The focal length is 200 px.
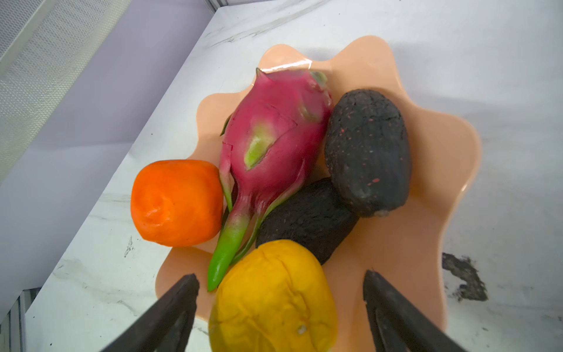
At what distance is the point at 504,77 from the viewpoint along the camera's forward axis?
0.167m

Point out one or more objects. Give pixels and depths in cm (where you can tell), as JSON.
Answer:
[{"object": "yellow pear", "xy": [274, 304]}, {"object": "peach-pink scalloped fruit bowl", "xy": [442, 152]}, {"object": "magenta dragon fruit", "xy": [274, 131], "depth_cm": 14.1}]

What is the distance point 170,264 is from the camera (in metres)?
0.170

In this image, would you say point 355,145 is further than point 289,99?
No

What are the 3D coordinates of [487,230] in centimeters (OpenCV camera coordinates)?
(14.8, 3.8, 13.9)

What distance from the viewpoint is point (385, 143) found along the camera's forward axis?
10.8cm

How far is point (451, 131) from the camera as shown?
0.368ft

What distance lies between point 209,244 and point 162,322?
111mm

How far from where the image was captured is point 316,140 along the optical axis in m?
0.150

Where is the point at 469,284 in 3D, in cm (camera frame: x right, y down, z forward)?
(13.0, 7.1, 13.3)

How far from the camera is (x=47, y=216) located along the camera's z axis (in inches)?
14.93

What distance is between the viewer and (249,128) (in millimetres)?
145

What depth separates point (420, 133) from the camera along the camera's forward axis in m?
0.128

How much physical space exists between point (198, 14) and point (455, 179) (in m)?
0.570

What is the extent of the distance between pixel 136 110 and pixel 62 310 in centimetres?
35.3

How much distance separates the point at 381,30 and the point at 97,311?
1.701ft

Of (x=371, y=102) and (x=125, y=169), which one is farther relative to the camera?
(x=125, y=169)

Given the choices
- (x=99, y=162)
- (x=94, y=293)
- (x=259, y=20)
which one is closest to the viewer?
(x=94, y=293)
